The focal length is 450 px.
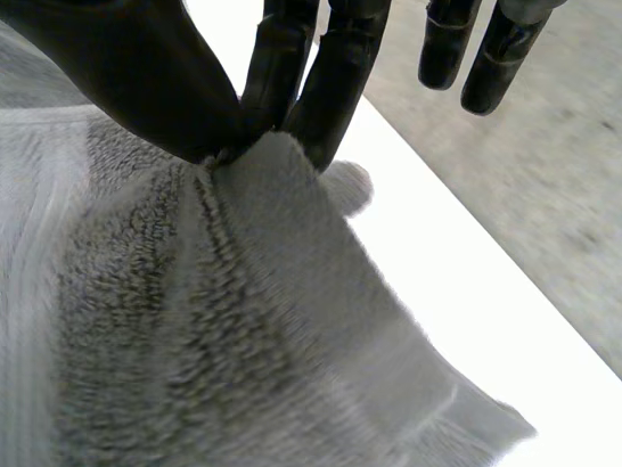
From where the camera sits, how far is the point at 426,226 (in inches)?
17.70

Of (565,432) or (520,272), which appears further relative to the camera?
(520,272)

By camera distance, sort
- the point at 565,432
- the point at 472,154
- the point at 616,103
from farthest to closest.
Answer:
the point at 472,154 → the point at 616,103 → the point at 565,432

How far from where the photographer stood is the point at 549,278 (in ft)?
1.653

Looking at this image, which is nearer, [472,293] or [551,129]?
[472,293]

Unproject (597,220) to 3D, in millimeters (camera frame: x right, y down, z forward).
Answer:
(299, -14, 471)

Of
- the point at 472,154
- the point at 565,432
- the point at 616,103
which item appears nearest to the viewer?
the point at 565,432

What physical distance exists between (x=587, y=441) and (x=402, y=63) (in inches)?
18.69

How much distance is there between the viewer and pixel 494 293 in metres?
0.432

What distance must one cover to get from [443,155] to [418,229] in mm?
184

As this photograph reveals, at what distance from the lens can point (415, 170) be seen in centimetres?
55.0

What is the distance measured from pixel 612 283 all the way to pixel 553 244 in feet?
0.218

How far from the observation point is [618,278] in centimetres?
46.3

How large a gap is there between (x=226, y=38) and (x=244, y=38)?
0.130ft

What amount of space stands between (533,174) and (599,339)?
18.7cm

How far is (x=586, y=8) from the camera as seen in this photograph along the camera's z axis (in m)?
0.464

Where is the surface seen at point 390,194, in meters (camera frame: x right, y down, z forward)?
(0.079, -0.040, 0.450)

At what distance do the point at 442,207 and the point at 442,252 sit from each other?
0.334 feet

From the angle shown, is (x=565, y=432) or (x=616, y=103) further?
(x=616, y=103)

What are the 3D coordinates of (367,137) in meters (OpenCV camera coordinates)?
(0.067, -0.115, 0.534)

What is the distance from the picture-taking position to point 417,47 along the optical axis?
1.934 feet

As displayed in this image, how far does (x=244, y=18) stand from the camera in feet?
1.885

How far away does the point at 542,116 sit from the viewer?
0.498 m
